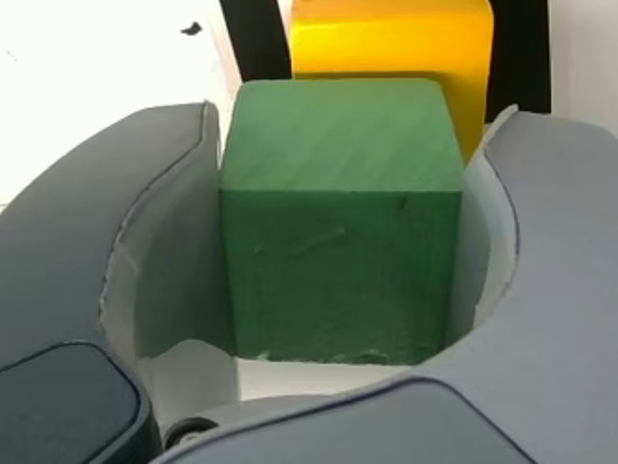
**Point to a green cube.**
(336, 221)

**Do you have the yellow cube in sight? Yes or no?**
Yes.

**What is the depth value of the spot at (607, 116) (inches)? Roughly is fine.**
Roughly 10 inches.

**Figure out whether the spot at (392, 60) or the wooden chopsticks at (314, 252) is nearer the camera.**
I can't see the wooden chopsticks here.

